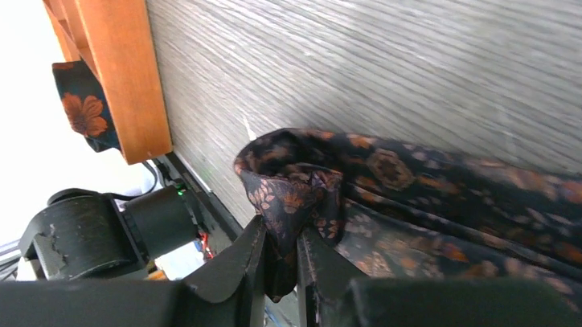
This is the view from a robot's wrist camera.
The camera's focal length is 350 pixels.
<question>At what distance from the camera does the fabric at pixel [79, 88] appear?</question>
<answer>0.303 meters</answer>
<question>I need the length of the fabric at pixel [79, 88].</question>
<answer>0.084 meters</answer>
